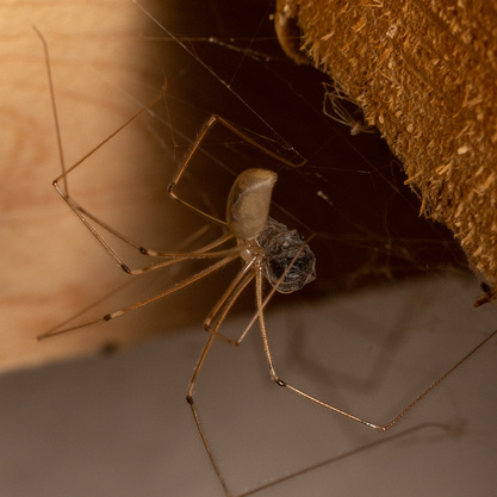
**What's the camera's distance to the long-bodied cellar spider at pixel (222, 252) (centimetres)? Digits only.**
7.9

